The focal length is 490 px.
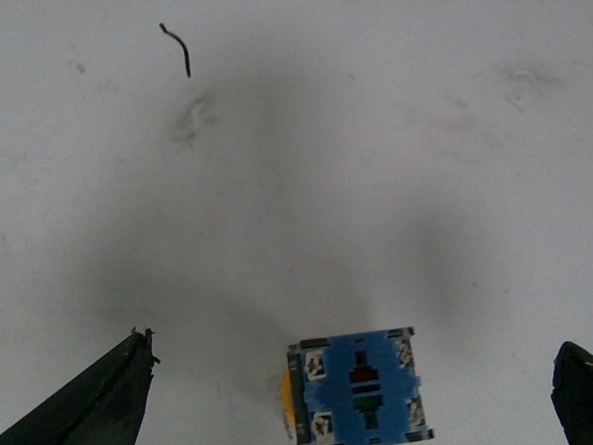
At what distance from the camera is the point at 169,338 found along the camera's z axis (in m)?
0.19

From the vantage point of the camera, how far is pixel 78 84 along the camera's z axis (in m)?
0.23

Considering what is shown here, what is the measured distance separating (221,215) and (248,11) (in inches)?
4.34

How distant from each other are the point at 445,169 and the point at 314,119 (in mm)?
65

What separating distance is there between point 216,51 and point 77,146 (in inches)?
3.12

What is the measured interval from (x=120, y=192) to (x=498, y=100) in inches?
7.30

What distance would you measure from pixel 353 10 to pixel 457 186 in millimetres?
107

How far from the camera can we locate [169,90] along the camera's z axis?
23.1 cm

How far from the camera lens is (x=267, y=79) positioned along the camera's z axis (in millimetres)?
237

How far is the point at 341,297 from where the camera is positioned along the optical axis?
204 millimetres

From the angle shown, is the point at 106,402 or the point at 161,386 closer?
the point at 106,402

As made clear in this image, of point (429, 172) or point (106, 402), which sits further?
point (429, 172)

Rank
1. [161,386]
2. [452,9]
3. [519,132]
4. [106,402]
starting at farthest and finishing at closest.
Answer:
[452,9] → [519,132] → [161,386] → [106,402]

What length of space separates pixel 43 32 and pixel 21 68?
0.02 meters

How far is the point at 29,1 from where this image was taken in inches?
9.53

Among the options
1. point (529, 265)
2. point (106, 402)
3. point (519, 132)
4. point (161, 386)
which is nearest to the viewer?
point (106, 402)

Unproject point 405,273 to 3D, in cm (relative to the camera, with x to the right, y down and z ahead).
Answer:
(4.7, 2.2, 21.0)

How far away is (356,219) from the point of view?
0.710 feet

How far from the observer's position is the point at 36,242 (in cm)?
20.2

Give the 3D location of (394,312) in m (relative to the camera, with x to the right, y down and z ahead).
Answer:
(0.041, 0.037, 0.203)

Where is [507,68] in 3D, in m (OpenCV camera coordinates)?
(0.108, -0.079, 0.252)

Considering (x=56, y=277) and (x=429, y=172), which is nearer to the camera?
(x=56, y=277)

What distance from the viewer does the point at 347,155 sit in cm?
22.7
